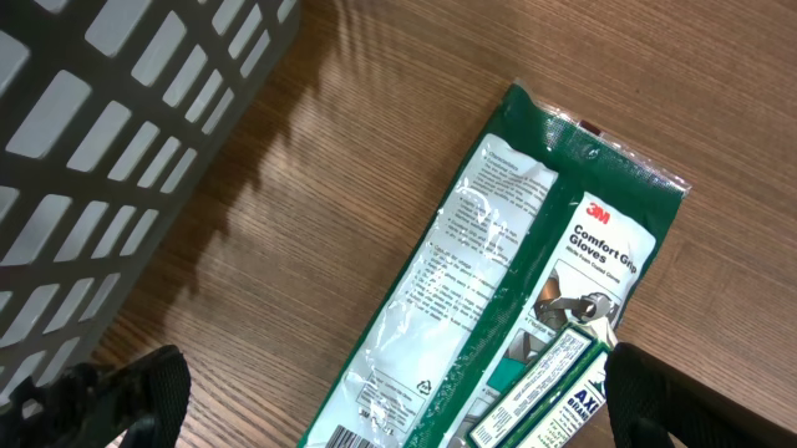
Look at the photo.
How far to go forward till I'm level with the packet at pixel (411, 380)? 9.6 cm
